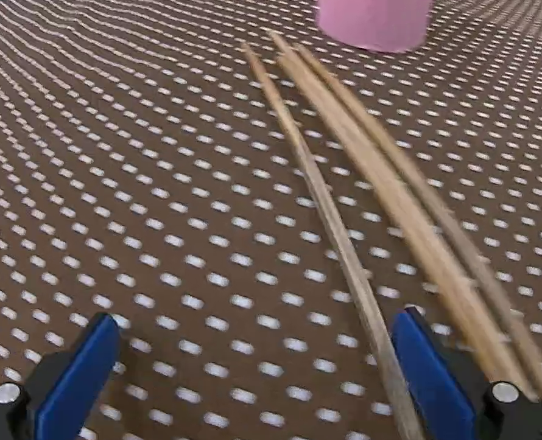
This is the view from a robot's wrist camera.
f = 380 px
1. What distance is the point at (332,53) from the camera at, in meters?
0.218 m
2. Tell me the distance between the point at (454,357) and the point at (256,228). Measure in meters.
0.086 m
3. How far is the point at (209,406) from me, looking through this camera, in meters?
0.105 m
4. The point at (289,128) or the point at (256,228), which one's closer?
The point at (256,228)
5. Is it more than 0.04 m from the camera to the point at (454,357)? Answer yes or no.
Yes
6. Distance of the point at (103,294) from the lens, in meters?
0.126 m
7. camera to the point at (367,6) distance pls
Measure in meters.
0.201 m
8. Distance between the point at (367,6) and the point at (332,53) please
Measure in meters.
0.039 m
